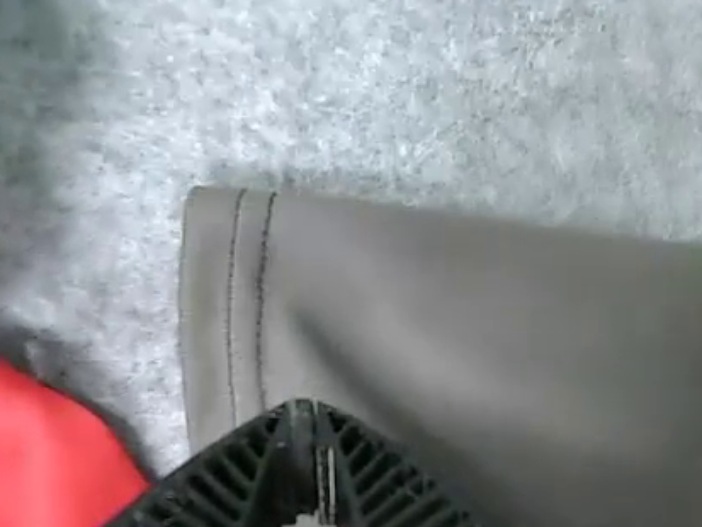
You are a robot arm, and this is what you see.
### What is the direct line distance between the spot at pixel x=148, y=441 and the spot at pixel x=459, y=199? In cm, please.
It comes to 9.6 centimeters.

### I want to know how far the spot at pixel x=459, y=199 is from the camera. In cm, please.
Around 17.8 centimeters.

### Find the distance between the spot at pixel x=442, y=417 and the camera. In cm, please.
16.9 centimeters from the camera.

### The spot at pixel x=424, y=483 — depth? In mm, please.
104 millimeters or so.

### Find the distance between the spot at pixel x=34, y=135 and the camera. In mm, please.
Around 174 millimeters.

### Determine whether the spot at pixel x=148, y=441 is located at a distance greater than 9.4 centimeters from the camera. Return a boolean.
true

